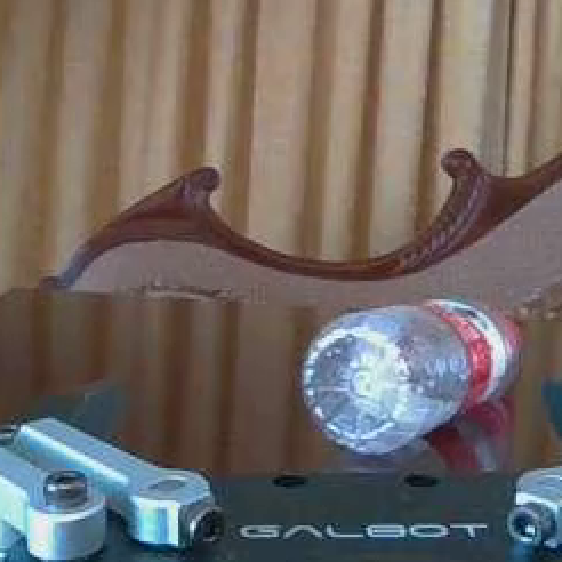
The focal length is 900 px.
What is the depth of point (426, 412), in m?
0.41
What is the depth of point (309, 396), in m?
0.42
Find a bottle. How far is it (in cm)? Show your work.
Pixel: (389, 371)
Opposite edges: (380, 309), (441, 424)
Span in the image = √((441 − 380)² + (424 − 309)²) = 130 px
Physical span ≈ 6.1 cm
Depth = focal length × physical span ÷ span in the image = 900 × 6.1 ÷ 130 = 42.2 cm
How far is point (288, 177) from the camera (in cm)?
250.7
